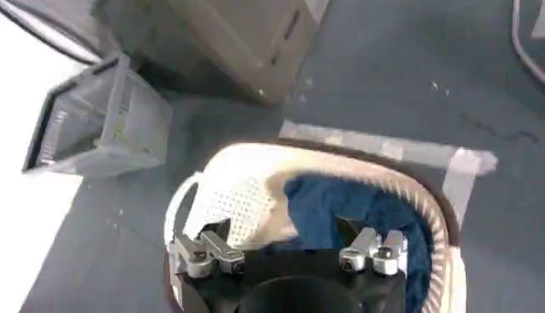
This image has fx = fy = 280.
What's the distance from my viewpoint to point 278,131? Approximately 698 mm
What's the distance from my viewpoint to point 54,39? Approximately 668 mm
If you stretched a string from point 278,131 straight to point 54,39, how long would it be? Approximately 580 mm
